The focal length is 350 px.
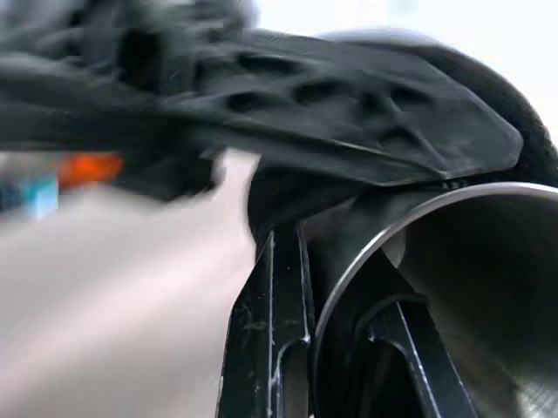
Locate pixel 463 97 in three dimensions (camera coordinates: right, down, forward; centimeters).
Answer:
(3.8, -2.3, 7.0)

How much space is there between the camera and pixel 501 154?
2.52 inches

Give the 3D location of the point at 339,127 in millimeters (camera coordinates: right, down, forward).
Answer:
(12, -15, 65)

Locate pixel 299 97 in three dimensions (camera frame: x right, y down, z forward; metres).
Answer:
(0.005, -0.022, 0.068)

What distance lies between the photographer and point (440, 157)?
6.4 cm

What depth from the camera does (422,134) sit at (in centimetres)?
6.6

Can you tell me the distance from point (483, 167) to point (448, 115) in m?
0.012

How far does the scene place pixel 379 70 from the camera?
0.070 meters

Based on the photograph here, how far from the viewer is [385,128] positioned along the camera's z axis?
0.216 feet

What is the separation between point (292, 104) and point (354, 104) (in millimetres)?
13

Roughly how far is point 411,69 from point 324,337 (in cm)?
5.7

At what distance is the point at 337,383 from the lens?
0.061 metres

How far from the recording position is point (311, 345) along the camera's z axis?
5.5 cm

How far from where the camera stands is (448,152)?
64mm

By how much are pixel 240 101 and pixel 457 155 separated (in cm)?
4.3

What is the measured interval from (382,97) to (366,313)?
0.042m

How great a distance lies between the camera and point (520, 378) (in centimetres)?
9.4

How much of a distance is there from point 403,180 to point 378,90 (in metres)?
0.020
